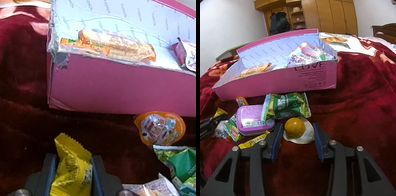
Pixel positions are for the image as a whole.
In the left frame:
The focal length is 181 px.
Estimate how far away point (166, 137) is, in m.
0.133
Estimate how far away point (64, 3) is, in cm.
21.1
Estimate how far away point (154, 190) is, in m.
0.094
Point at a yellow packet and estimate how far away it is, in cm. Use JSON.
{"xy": [71, 173], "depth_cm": 10.2}
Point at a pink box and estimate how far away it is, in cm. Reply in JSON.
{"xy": [138, 92], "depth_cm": 12.0}
